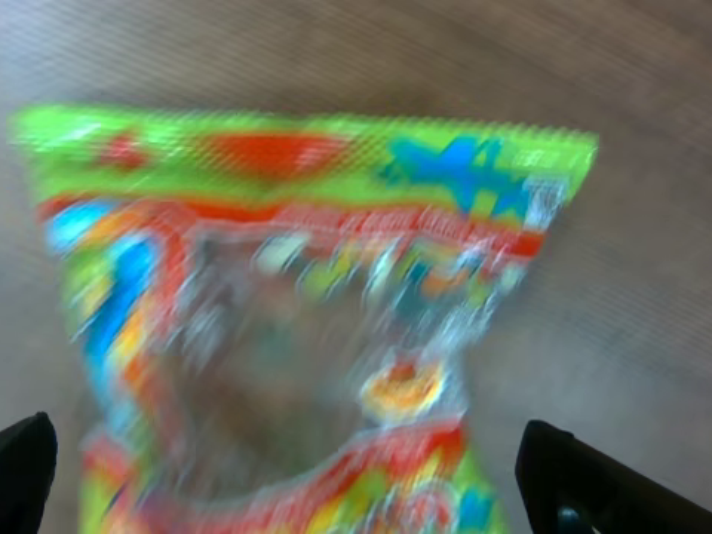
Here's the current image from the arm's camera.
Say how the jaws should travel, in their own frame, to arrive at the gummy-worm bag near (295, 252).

0 centimeters right, 1 centimeter up and 6 centimeters forward, gripper frame.

